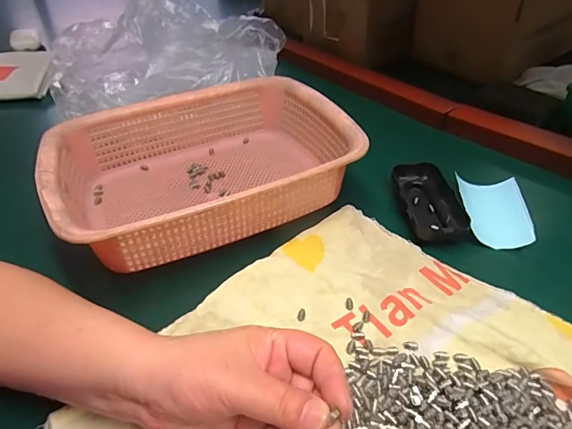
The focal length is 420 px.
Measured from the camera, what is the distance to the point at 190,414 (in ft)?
0.718

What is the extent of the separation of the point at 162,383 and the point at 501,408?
8.25 inches

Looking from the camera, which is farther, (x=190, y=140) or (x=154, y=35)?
(x=154, y=35)

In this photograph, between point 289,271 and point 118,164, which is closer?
point 289,271

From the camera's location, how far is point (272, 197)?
1.210ft

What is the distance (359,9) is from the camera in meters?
0.655

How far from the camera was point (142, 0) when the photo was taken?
688 mm

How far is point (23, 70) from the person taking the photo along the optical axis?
2.343 feet

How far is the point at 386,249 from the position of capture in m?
0.394

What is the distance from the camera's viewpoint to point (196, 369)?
21.8cm

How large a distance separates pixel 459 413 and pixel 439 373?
0.031 metres

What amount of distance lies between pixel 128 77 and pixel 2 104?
8.36 inches

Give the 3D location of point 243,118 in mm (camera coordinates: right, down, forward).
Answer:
(-54, -122, 531)

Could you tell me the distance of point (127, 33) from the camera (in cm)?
66.6

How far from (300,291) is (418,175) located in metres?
0.206

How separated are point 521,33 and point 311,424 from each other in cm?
61.8

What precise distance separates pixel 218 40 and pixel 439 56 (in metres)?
0.360

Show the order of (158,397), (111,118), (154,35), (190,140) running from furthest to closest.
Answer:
(154,35) → (190,140) → (111,118) → (158,397)

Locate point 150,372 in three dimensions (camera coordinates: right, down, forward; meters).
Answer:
(-0.073, 0.085, 0.225)

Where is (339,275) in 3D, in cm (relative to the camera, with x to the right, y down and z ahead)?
(4.7, 5.4, 36.5)

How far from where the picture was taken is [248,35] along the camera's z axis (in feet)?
1.877

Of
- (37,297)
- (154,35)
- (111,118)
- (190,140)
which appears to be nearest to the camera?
(37,297)

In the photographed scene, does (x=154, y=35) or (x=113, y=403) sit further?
(x=154, y=35)
